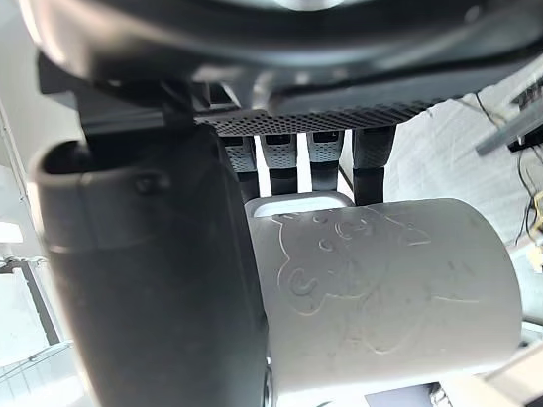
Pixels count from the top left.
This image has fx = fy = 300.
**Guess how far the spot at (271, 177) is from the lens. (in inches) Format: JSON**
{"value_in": 6}

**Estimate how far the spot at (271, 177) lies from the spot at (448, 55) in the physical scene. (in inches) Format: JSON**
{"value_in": 4}

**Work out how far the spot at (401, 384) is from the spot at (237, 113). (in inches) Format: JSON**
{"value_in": 4}

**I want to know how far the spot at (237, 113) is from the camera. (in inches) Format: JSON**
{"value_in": 4}

